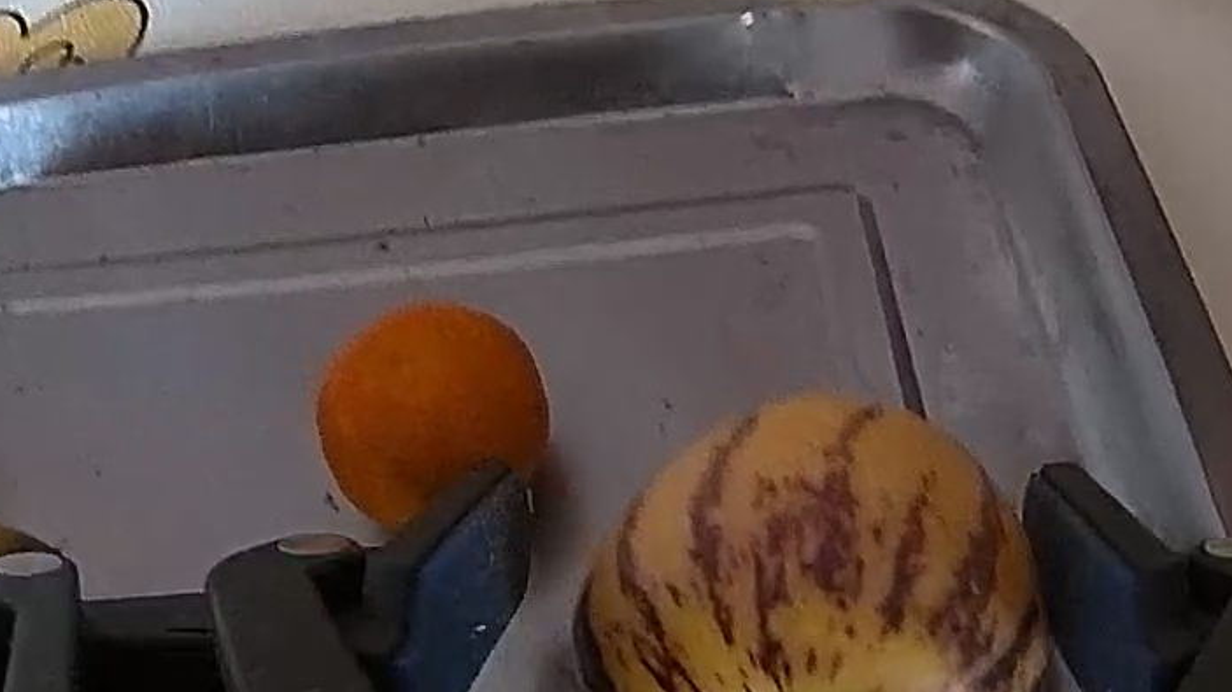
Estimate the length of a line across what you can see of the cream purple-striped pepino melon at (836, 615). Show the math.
Actual span: about 4.4 cm
Opposite edges: (579, 663), (1034, 580)
Apparent span = sqrt((1034 - 579)^2 + (663 - 580)^2) = 463 px
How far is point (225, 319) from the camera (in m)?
0.22
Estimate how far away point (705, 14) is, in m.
0.25
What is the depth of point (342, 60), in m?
0.24
